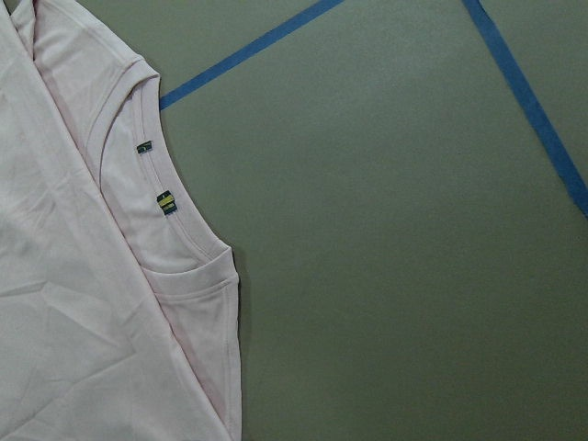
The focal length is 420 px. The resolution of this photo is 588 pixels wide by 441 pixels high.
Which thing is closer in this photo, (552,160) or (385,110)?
(552,160)

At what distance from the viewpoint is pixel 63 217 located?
0.35 m

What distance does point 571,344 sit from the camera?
234 mm

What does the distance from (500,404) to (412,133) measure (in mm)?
169

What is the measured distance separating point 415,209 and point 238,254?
12.4 centimetres

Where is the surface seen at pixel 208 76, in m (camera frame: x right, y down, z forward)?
(-0.066, -0.108, 0.322)

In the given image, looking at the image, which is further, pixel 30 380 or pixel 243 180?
pixel 30 380

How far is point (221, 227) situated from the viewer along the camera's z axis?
0.31 metres

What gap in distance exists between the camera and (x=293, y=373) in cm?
27.8

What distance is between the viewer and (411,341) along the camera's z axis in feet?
0.85

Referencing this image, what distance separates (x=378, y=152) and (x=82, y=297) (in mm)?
252

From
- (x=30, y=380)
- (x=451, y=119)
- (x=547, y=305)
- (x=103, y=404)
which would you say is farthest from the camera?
(x=30, y=380)

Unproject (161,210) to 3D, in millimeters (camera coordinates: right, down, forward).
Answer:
(-102, -6, 322)

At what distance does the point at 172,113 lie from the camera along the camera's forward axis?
32.9cm

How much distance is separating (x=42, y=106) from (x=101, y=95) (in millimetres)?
60

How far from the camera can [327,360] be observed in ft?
0.90

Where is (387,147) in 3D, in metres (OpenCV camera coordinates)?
(0.060, -0.047, 0.276)

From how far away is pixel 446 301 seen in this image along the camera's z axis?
10.06 inches

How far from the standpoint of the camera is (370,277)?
0.887 feet

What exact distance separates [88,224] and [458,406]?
0.29 m

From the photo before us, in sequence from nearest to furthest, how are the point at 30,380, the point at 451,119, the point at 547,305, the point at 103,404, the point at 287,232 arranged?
the point at 547,305, the point at 451,119, the point at 287,232, the point at 103,404, the point at 30,380

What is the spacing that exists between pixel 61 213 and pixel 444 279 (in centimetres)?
29.9

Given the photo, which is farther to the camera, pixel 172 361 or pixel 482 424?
pixel 172 361
